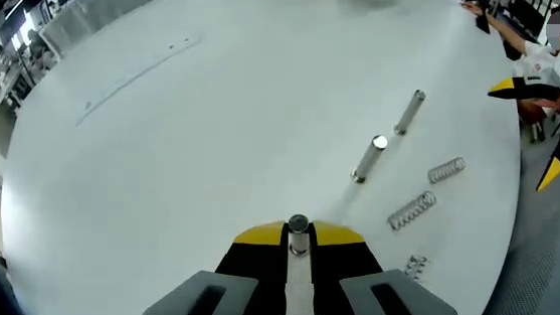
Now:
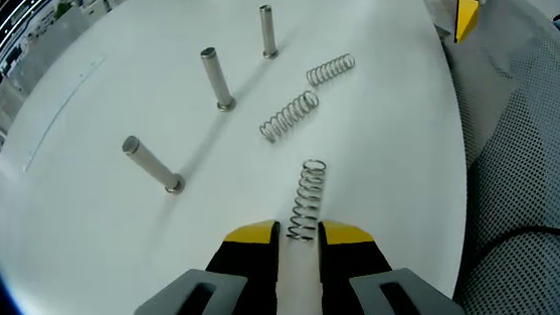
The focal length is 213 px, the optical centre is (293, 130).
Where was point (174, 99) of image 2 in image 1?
[301, 145]
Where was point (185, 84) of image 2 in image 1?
[314, 130]
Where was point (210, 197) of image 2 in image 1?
hidden
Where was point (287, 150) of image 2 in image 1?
[401, 240]
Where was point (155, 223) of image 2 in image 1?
hidden
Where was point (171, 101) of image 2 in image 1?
[297, 145]
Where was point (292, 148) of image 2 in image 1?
[405, 239]
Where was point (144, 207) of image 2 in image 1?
hidden
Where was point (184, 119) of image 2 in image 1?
[313, 175]
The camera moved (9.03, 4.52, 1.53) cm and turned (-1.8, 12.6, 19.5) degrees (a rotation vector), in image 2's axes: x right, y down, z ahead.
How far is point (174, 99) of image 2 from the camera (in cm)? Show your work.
Match in image 1: (301, 145)
Lens distortion: too large to triangulate
Estimated depth ≈ 19.7 cm
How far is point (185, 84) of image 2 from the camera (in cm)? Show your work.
Match in image 1: (314, 130)
Lens distortion: too large to triangulate
Estimated depth ≈ 21.0 cm
